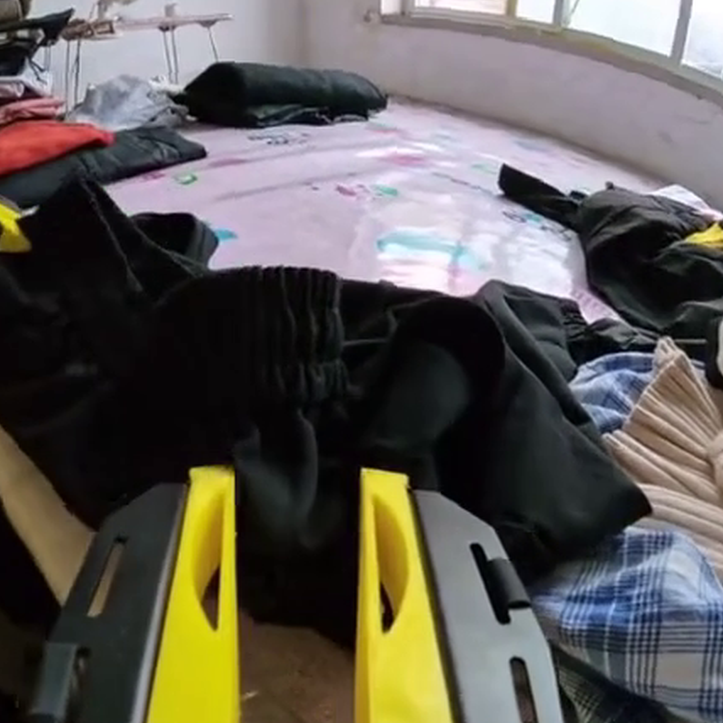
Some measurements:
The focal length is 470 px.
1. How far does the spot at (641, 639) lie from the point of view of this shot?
Approx. 0.147m
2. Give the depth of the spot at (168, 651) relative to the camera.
Approx. 0.059m
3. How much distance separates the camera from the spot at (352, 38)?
Approx. 2.469m
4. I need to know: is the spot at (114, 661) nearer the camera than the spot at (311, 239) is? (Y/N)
Y
